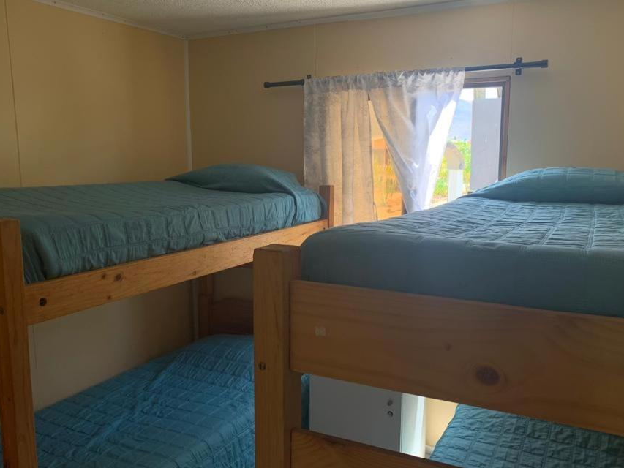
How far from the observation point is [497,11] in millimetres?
2773

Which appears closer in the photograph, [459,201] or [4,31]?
[459,201]

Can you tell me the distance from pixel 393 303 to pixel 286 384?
27 centimetres

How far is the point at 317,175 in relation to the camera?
3.23m

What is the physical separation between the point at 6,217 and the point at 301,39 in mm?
2263

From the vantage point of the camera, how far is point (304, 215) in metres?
2.90

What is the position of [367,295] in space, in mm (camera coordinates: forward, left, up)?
(908, -97, -107)

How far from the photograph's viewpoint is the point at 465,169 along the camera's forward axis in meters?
2.99

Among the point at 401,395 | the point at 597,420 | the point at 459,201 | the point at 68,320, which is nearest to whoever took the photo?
the point at 597,420

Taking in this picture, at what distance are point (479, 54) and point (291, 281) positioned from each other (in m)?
2.32

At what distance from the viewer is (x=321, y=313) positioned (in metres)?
0.95

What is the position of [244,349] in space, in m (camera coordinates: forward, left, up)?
(3.10, 0.40, -0.69)

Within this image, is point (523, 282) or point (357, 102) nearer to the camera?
point (523, 282)

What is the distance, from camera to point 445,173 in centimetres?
304

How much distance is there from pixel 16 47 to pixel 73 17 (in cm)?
42

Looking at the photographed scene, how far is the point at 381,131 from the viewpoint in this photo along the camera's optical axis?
3088mm

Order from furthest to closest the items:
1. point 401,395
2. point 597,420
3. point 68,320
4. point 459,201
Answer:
1. point 68,320
2. point 401,395
3. point 459,201
4. point 597,420

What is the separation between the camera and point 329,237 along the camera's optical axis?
1.03 metres

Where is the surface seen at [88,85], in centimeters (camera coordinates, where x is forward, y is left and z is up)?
(302, 130, 87)

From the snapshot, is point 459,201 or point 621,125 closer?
point 459,201

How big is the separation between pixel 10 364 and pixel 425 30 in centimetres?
260

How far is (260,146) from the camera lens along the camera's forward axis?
3512 mm

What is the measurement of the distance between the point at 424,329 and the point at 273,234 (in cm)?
179
